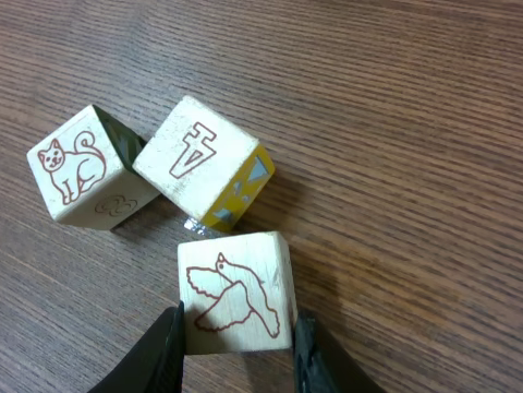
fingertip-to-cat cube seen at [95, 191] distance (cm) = 6.1
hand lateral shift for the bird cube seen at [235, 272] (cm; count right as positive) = -0.1
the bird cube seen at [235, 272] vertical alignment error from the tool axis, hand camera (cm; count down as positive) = -1.3
